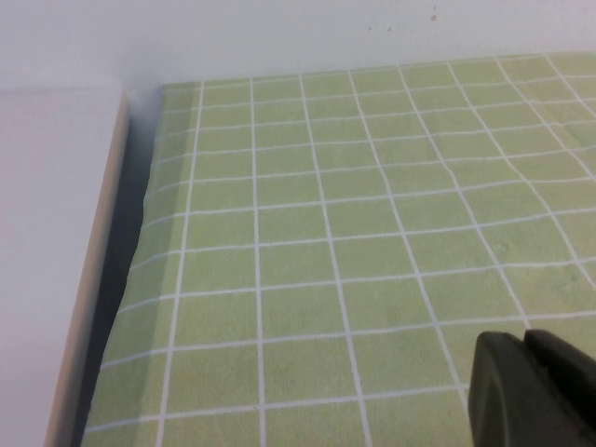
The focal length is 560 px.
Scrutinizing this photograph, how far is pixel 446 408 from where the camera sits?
283 millimetres

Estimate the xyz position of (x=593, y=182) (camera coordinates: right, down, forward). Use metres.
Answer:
(0.222, -0.036, 0.421)

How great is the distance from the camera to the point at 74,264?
37.6cm

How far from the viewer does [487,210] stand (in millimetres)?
402

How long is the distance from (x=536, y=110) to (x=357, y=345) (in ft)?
1.055

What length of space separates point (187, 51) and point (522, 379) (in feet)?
1.769

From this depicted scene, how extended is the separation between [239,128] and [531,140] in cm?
25.1

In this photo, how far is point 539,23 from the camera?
1.914ft

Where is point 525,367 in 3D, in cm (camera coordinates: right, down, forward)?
(3.8, 2.2, 9.3)

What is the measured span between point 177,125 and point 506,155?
0.946 feet

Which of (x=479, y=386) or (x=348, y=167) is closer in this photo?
(x=479, y=386)

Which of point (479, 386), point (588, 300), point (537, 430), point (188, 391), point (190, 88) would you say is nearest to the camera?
point (537, 430)

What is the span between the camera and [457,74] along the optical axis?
0.574 metres

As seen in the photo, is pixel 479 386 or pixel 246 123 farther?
pixel 246 123

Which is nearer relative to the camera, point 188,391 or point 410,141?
point 188,391

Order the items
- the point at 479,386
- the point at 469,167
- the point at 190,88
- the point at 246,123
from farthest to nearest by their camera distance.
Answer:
1. the point at 190,88
2. the point at 246,123
3. the point at 469,167
4. the point at 479,386

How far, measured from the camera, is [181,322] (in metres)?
0.333

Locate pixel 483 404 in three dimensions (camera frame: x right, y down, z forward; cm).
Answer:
(3.5, 3.2, 10.4)

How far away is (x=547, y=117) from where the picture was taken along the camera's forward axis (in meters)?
0.502

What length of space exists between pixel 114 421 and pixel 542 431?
253 millimetres

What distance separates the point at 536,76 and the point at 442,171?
8.06 inches

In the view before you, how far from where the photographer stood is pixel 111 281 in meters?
0.423

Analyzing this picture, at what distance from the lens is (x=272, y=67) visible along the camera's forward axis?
587 millimetres
